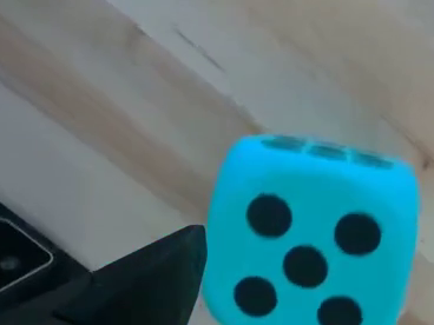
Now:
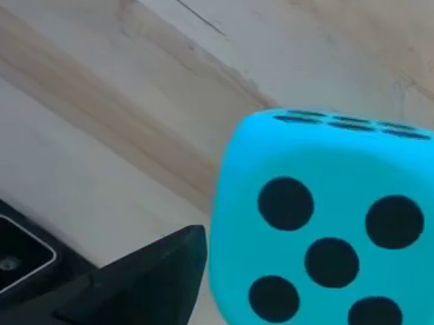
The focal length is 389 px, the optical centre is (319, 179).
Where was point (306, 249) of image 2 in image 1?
[284, 254]
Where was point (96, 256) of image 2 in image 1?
[89, 260]
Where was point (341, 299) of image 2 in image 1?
[312, 297]
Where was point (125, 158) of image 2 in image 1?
[124, 171]
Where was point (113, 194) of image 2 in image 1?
[110, 203]
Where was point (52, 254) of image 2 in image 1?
[49, 257]
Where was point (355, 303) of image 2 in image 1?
[323, 301]
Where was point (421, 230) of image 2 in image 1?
[379, 241]
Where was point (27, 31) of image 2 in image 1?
[43, 53]
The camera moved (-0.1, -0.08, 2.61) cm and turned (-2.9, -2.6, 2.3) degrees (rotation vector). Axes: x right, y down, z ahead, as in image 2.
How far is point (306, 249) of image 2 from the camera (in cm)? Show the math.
Match in image 1: (284, 254)
Lens distortion: small
Corrected for the turn = (284, 254) rotated by (2.9, 2.6, -2.3) degrees = (305, 235)
Disparity in y = 235 - 249 = -14 px
Pixels from centre = 235 - 179 = 56 px
Depth = (focal length * move down - pixels from centre * move ahead) / disparity = (389 * (-0.08) - 56 * 2.61) / (-14) = (-31.12 - 146.16) / (-14) = -177.28 / (-14) = 12.7 cm
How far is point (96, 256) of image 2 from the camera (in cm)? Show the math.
Match in image 1: (89, 260)
Lens distortion: small
Corrected for the turn = (89, 260) rotated by (2.9, 2.6, -2.3) degrees = (117, 246)
Disparity in x = 117 - 96 = 21 px
Pixels from centre = 117 - 319 = -202 px
Depth = (focal length * move right - pixels from centre * move ahead) / disparity = (389 * (-0.1) - (-202) * 2.61) / 21 = (-38.9 - (-527.22)) / 21 = 488.32 / 21 = 23.3 cm
